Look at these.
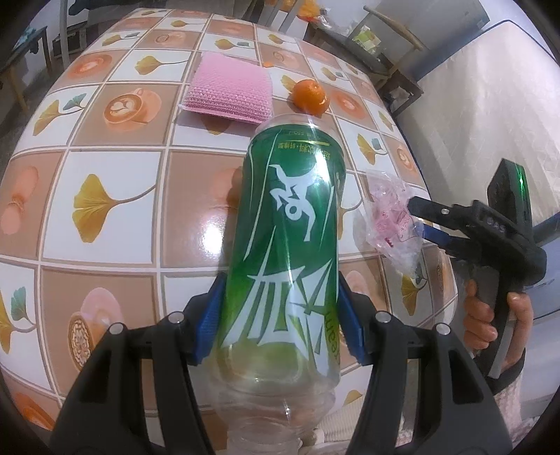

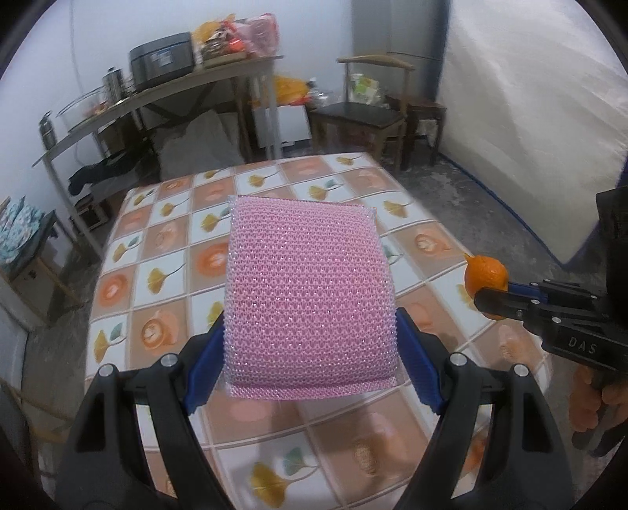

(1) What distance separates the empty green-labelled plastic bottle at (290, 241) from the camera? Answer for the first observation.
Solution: 3.7 in.
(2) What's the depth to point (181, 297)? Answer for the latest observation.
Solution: 11.2 in.
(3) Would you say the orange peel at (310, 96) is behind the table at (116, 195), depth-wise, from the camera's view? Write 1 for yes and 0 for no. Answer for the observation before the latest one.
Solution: 1
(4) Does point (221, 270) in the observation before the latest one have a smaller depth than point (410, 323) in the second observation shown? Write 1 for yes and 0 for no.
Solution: 0
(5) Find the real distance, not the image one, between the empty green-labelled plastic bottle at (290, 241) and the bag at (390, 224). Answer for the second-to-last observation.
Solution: 5.7 in.
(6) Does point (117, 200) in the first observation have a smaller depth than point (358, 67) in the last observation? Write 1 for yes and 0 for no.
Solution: 1
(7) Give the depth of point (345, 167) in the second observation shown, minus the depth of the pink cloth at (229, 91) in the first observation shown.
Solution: 12.9 in.
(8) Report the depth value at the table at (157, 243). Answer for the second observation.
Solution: 14.1 in.
